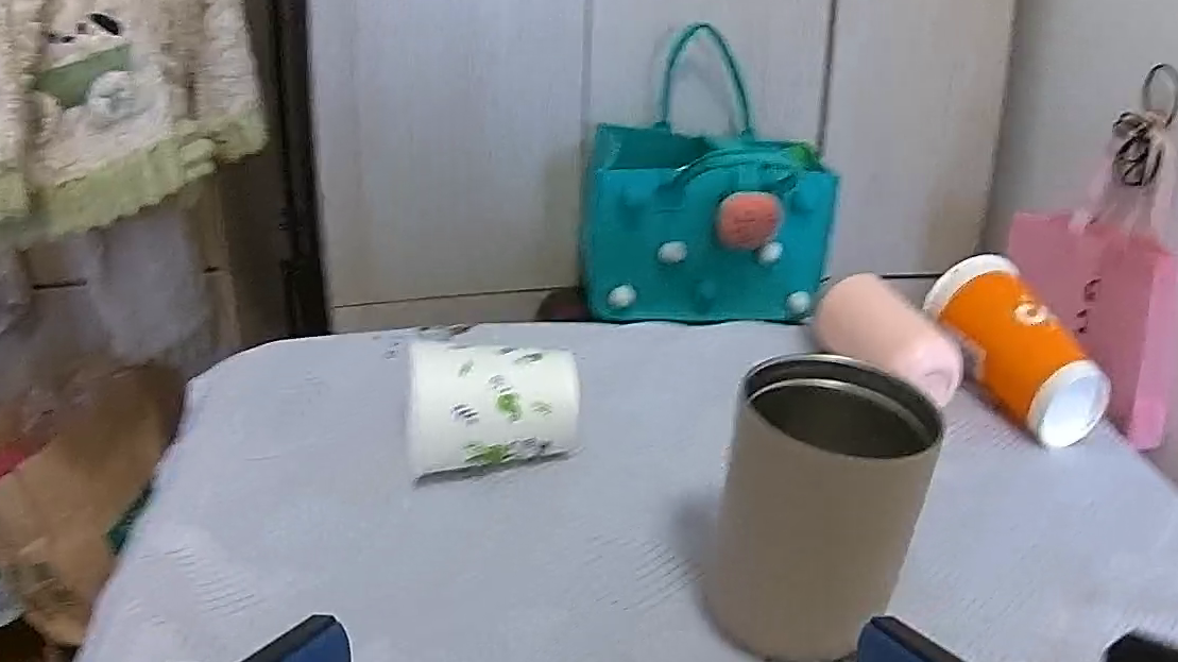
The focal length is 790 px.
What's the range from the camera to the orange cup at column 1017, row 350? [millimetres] approx. 471 millimetres
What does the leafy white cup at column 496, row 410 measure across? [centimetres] approx. 8.5 centimetres
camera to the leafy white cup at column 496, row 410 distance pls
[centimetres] approx. 37.4 centimetres
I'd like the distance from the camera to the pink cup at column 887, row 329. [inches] approx. 18.6 inches
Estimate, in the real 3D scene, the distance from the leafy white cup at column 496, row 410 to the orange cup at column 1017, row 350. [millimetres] approx. 343 millimetres
